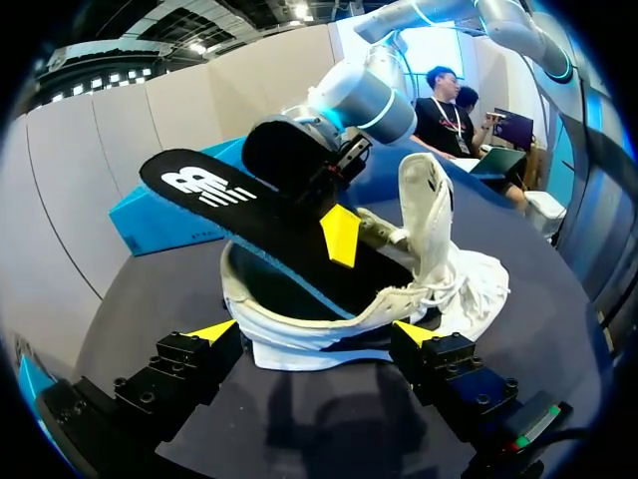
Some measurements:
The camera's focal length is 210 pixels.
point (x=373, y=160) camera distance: 61.0 centimeters
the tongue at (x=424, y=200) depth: 12.9 centimeters
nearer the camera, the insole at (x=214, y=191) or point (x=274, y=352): the insole at (x=214, y=191)
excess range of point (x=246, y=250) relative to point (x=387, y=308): 3.6 centimeters
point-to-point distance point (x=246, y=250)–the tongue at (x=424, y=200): 13.4 centimeters
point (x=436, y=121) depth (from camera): 101.9 centimeters
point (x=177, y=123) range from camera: 169.7 centimeters
